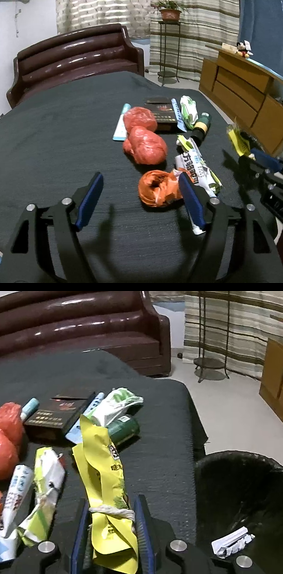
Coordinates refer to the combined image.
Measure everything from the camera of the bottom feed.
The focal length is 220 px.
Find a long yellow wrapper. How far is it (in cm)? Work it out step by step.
Pixel: (105, 457)
Endpoints: (87, 498), (125, 491)
Apparent size = √((125 - 87)² + (498 - 491)²) = 39 px
True size ≈ 2.1 cm
Distance = focal length × true size / apparent size = 220 × 2.1 / 39 = 11.8 cm
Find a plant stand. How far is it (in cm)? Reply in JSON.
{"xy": [211, 363], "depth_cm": 158.7}
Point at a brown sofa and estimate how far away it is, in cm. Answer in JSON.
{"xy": [65, 325], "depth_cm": 175.5}
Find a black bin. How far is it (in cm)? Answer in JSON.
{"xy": [269, 482], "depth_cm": 31.1}
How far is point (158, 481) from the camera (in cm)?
17.6
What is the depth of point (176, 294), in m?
1.671
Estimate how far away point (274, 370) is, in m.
1.086
